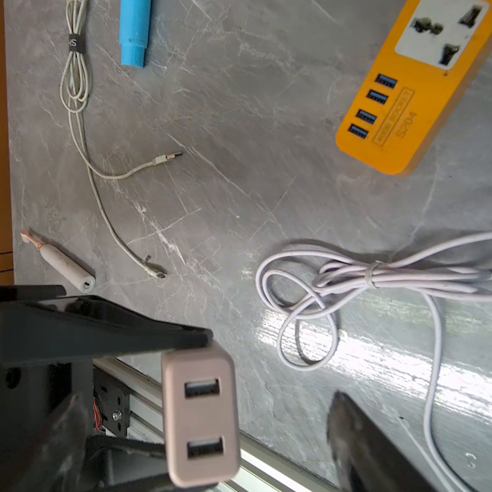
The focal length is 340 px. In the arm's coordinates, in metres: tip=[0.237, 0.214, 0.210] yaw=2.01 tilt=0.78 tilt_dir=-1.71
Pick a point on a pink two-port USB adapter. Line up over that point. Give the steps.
Pink two-port USB adapter: at (201, 415)
Spot straight below the gripper: (375, 285)
Gap right in the image ~ -0.017 m
Gap up in the image ~ -0.014 m
Image right, in the arm's axes = (cos(yaw), sin(yaw)) = (cos(2.01), sin(2.01)) = (-0.425, 0.905)
Image up, in the arm's axes = (-sin(yaw), cos(yaw)) = (-0.905, -0.425)
Move = gap right * image right + gap up * image up = -0.017 * (-0.425, 0.905) + (-0.014) * (-0.905, -0.425) = (0.020, -0.009) m
Goal = tip + move = (0.237, 0.214) + (0.020, -0.009) = (0.257, 0.205) m
Length of the move = sqrt(0.020**2 + (-0.009)**2) = 0.022 m
Already lined up (within 0.02 m)? 0.022 >= 0.02, so no
